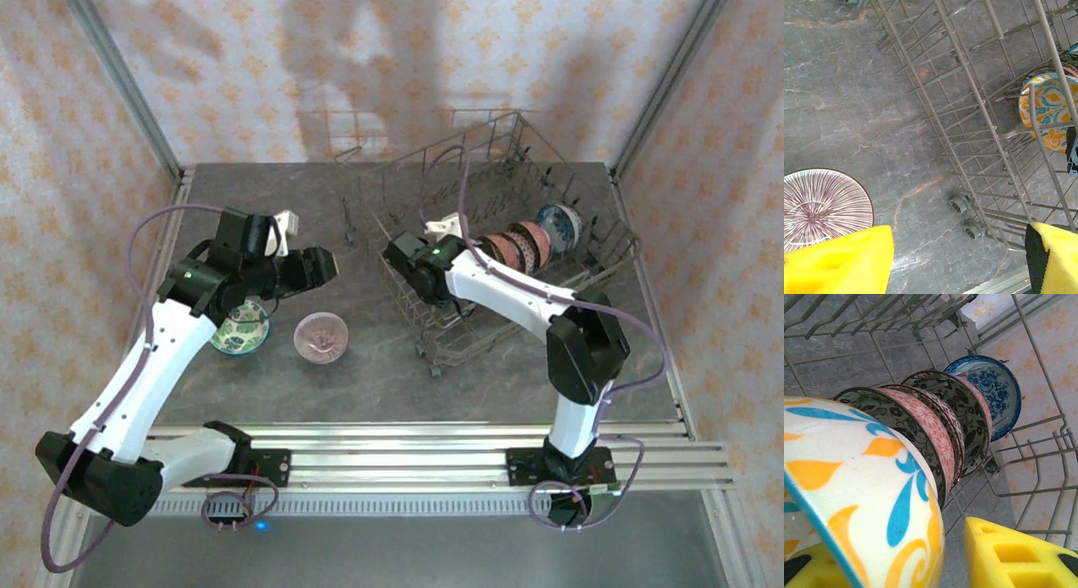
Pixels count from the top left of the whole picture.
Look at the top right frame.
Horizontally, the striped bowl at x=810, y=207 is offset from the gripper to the left.
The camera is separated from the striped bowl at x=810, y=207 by 27 centimeters.
